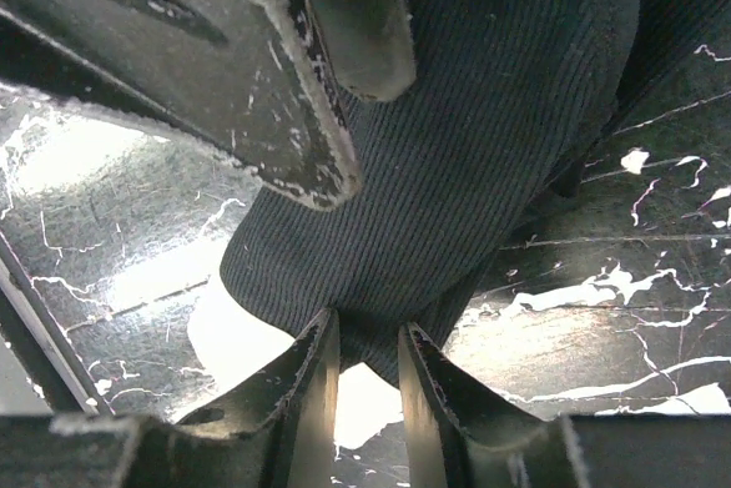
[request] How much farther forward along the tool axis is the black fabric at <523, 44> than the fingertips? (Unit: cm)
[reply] 2.3 centimetres
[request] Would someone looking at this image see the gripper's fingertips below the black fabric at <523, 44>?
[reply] Yes
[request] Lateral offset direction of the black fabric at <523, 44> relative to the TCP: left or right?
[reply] Right
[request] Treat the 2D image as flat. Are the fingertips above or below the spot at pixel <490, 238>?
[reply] Below
